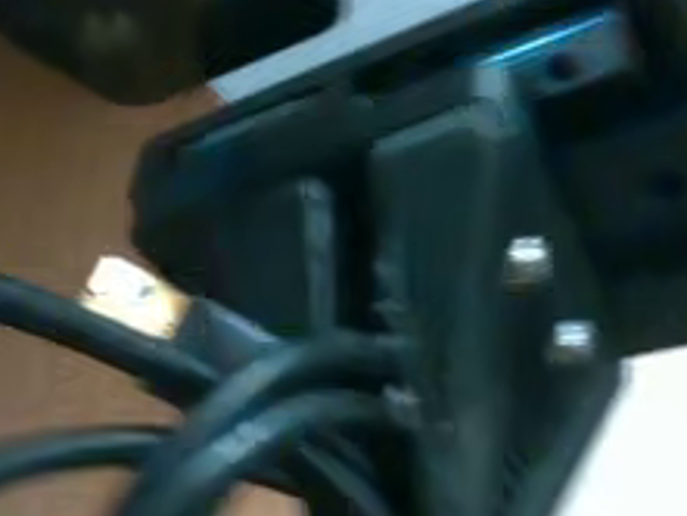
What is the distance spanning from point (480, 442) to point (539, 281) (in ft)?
0.10

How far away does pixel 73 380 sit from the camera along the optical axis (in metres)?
0.59

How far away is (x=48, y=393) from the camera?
1.926 feet

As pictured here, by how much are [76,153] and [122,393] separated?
232mm

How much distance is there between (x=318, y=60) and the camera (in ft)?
0.58

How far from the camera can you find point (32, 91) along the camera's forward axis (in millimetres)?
801

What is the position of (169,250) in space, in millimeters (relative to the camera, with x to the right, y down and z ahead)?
(-31, -1, 179)

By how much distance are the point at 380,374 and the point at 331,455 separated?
0.01 meters

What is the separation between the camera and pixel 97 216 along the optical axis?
27.44 inches

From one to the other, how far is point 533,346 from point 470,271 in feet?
0.08

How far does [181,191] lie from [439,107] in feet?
0.16

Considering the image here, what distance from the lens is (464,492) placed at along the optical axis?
133 millimetres

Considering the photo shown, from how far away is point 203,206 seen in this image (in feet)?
0.57

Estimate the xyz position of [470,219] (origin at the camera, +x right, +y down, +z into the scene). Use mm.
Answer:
(17, -5, 145)

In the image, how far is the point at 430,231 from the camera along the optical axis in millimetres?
146

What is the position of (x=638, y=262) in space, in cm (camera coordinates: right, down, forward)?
(4.8, 0.1, 18.1)

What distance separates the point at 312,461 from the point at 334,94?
6.8 cm

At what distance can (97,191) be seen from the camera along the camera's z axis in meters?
0.71
